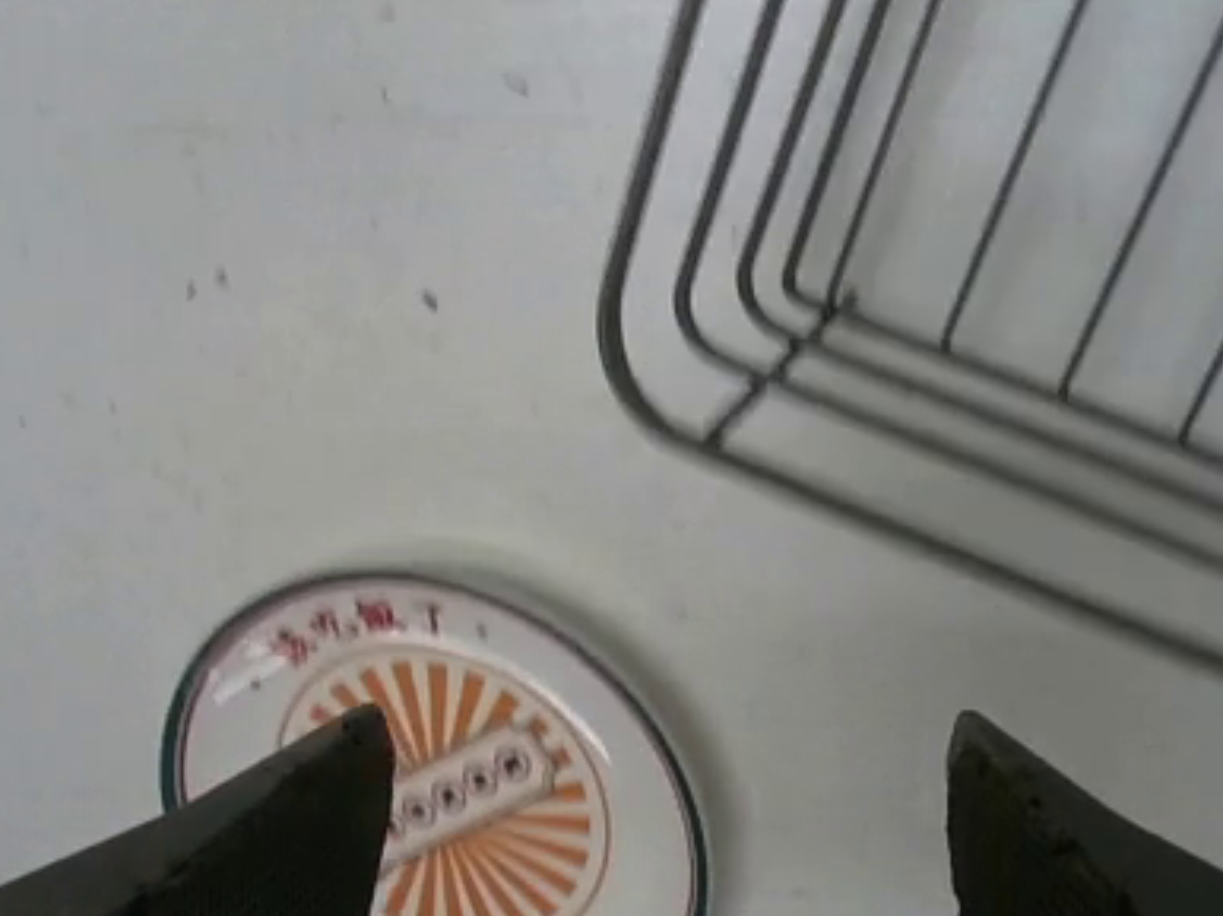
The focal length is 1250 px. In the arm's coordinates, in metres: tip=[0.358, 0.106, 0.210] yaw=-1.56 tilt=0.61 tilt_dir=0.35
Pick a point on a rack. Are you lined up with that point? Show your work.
Rack: pixel (1218, 261)
Spot straight below the gripper: (864, 433)
Error right in the picture ≈ 0.085 m
Error up in the picture ≈ 0.046 m
Picture right, in the arm's axes = (cos(yaw), sin(yaw)) = (cos(-1.56), sin(-1.56)) = (0.011, -1.000)
Picture up, in the arm's axes = (-sin(yaw), cos(yaw)) = (1.000, 0.011)
Move = error right × picture right + error up × picture up = 0.085 × (0.011, -1.000) + 0.046 × (1.000, 0.011) = (0.047, -0.084) m
Goal = tip + move = (0.358, 0.106) + (0.047, -0.084) = (0.405, 0.022) m
Length of the move = √(0.047² + (-0.084)²) = 0.096 m
Lined up (within 0.02 m)? 0.096 ≥ 0.02, so no
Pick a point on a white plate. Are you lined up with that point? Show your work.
White plate: pixel (537, 914)
Spot straight below the gripper: (864, 433)
Error right in the picture ≈ -0.100 m
Error up in the picture ≈ -0.163 m
Picture right, in the arm's axes = (cos(yaw), sin(yaw)) = (cos(-1.56), sin(-1.56)) = (0.011, -1.000)
Picture up, in the arm's axes = (-sin(yaw), cos(yaw)) = (1.000, 0.011)
Move = error right × picture right + error up × picture up = -0.100 × (0.011, -1.000) + (-0.163) × (1.000, 0.011) = (-0.164, 0.098) m
Goal = tip + move = (0.358, 0.106) + (-0.164, 0.098) = (0.194, 0.204) m
Length of the move = √((-0.164)² + 0.098²) = 0.191 m
Lined up (within 0.02 m)? 0.191 ≥ 0.02, so no
